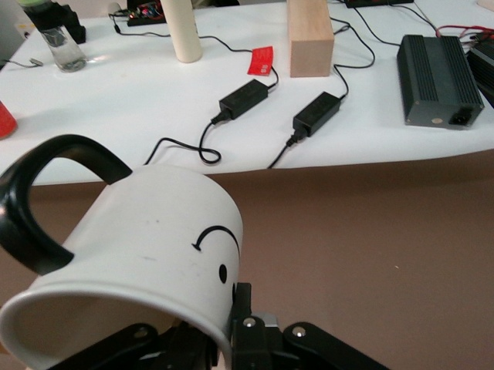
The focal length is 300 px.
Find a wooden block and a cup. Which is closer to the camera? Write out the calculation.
Wooden block: pixel (311, 36), depth ≈ 65.5 cm
Cup: pixel (150, 257), depth ≈ 11.2 cm
Depths: 11.2 < 65.5
Closer to the camera: cup
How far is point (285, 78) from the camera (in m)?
0.72
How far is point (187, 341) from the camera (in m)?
0.11
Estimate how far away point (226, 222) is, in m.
0.15
